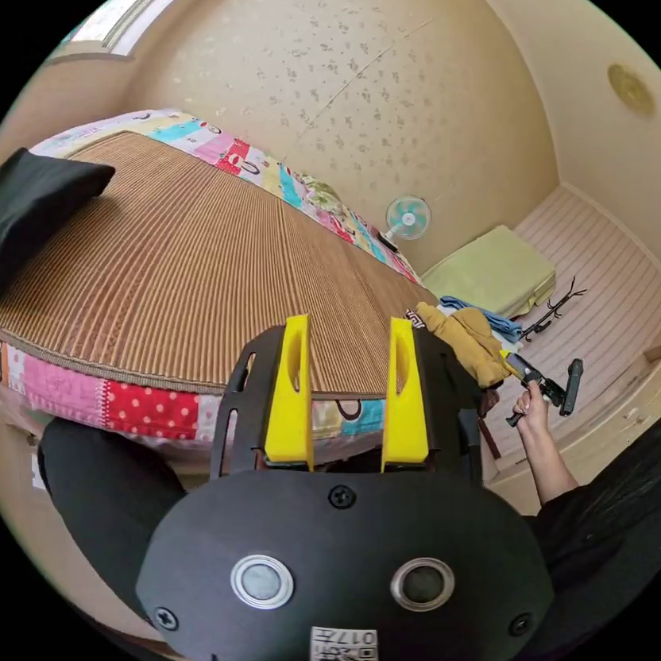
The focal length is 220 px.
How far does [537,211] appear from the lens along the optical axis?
1981 mm

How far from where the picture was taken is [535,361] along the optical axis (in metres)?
1.916

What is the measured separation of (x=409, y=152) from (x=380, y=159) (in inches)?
10.55

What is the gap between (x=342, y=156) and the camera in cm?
142.9

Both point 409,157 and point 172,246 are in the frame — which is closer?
point 172,246

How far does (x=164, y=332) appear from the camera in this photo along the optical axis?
26.4 cm

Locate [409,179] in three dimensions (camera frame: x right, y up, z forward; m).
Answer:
(0.679, 1.341, 1.639)

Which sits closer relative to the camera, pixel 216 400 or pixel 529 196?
pixel 216 400

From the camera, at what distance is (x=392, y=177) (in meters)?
1.611

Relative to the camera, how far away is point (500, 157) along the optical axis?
1436 millimetres

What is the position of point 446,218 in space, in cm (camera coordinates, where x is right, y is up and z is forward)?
(123.5, 120.3, 201.8)

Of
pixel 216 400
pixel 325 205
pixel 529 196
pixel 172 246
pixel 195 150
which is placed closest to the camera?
pixel 216 400

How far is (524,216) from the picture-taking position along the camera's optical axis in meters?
2.084

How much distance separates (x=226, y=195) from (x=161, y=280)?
1.533 feet

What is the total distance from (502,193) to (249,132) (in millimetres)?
2666

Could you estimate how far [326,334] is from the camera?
0.496m

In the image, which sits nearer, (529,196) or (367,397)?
(367,397)

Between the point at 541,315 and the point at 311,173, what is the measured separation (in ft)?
9.235

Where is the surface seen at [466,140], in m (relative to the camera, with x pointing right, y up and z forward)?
(1.187, 1.722, 1.320)

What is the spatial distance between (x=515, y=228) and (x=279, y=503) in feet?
12.077

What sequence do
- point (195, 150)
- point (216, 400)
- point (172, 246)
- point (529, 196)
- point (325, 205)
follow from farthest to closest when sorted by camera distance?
point (529, 196), point (325, 205), point (195, 150), point (172, 246), point (216, 400)

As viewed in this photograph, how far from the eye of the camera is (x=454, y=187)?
1722mm

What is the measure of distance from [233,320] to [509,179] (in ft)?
9.913
